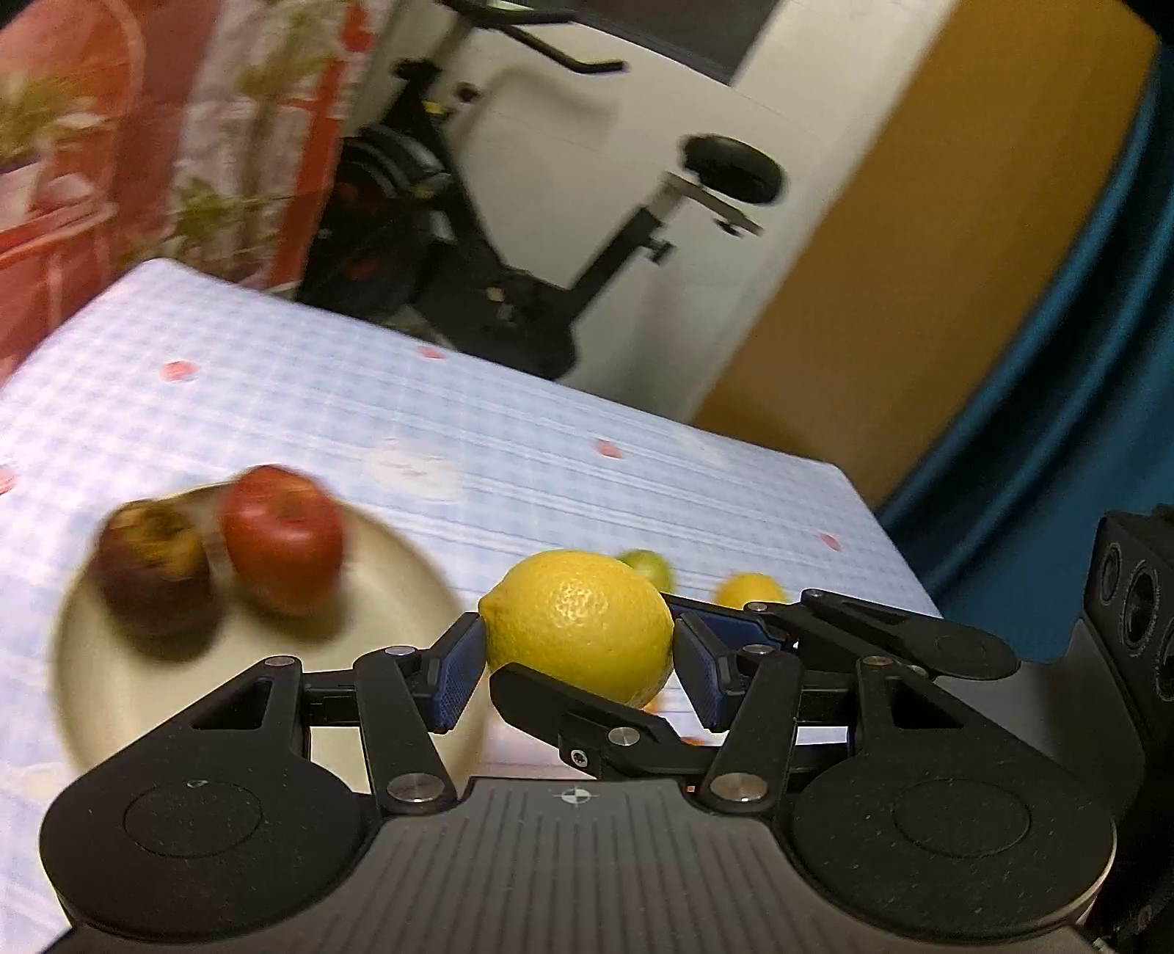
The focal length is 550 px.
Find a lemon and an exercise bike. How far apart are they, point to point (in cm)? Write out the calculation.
Lemon: pixel (743, 588), depth ≈ 33.4 cm
Exercise bike: pixel (401, 240), depth ≈ 105.9 cm
Difference in the image plane ≈ 78.4 cm
Depth difference = 105.9 - 33.4 = 72.5 cm
Distance = sqrt(difference in the image plane^2 + depth difference^2) = sqrt(78.4^2 + 72.5^2) = 106.8 cm
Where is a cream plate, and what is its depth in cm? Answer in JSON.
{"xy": [140, 690], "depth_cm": 15.7}
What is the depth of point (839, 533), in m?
0.57
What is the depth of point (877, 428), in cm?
70.5
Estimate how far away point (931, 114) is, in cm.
46.3
